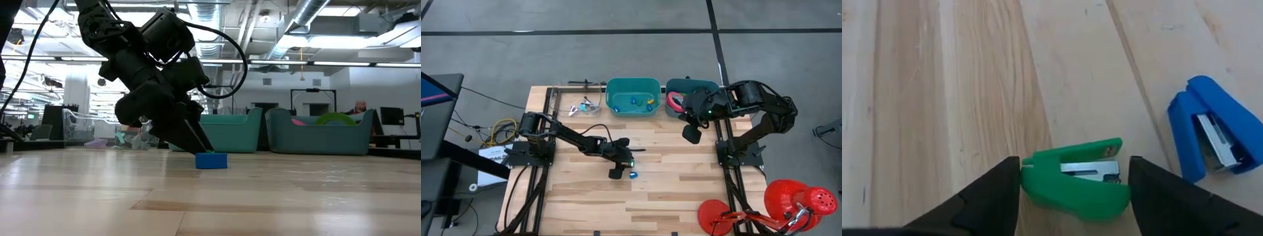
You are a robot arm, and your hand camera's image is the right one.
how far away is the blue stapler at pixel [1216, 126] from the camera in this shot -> ~11.1 cm.
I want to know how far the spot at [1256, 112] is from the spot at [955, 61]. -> ~13.8 cm.
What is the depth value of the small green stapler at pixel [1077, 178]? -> ~10.1 cm.
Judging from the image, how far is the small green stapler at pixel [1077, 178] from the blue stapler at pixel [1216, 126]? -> ~5.6 cm.
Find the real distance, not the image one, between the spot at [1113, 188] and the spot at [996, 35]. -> ~9.6 cm.
